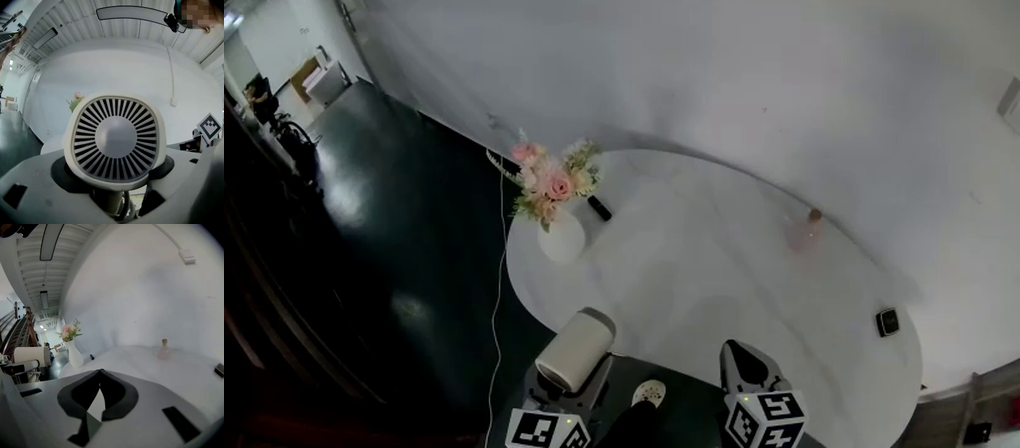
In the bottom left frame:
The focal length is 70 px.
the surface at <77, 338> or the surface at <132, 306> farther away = the surface at <77, 338>
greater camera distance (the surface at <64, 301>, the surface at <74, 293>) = the surface at <64, 301>
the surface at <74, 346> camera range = 411 mm
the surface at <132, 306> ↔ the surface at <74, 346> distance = 545 mm
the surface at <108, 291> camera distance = 596 mm
